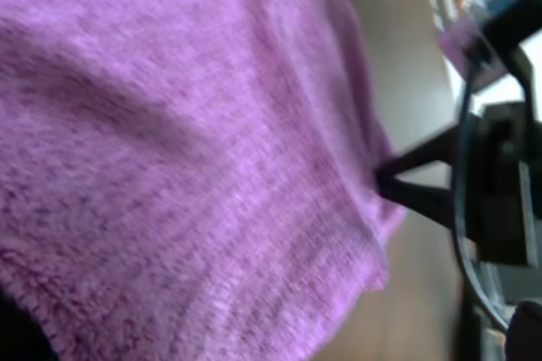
wrist camera: gripper needs up or down to point at the cloth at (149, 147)? Up
Measure the sideways offset of the cloth from the jaws. Left by 1.8 inches
What advance is still needed to bring the fingertips level with the cloth? 1.4 inches
